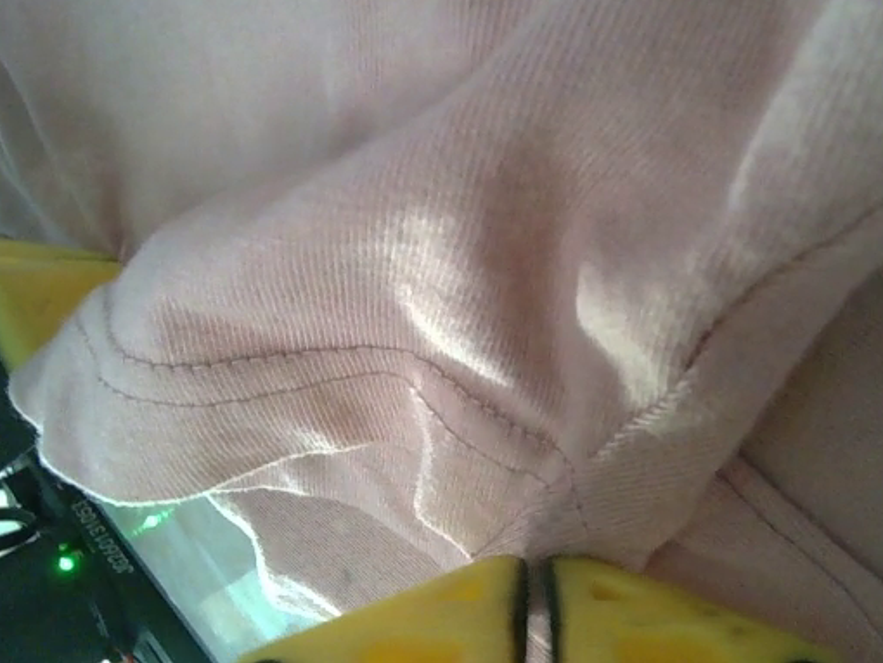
Q: Is the t-shirt located at (501, 220) positioned less than 1 inch from the arm's fingertips?
A: no
